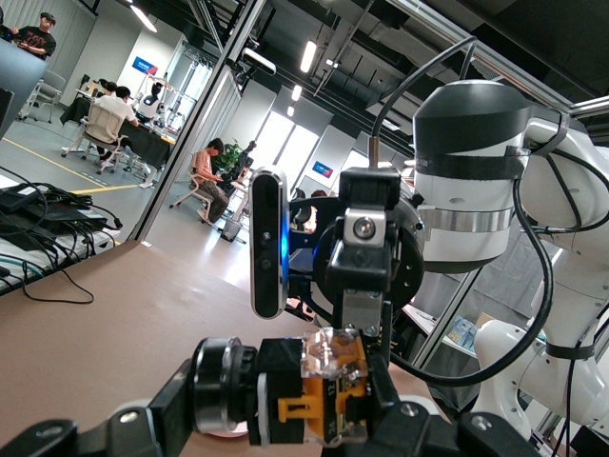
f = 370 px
* **depth reading for the switch near (x=314, y=396):** 127 millimetres
* **measured distance the surface at (x=159, y=439) to the switch near (x=314, y=396):** 50 millimetres
* **the surface at (x=289, y=292) distance from viewpoint:** 247 millimetres
* **distant one of the surface at (x=159, y=439), the surface at (x=161, y=301):** The surface at (x=161, y=301)
* **camera depth of the surface at (x=279, y=252):** 209 millimetres
* **the surface at (x=366, y=367) to the surface at (x=82, y=404) dist:** 615 millimetres
* **the surface at (x=289, y=292) ↔ the surface at (x=161, y=301) distance:** 882 millimetres
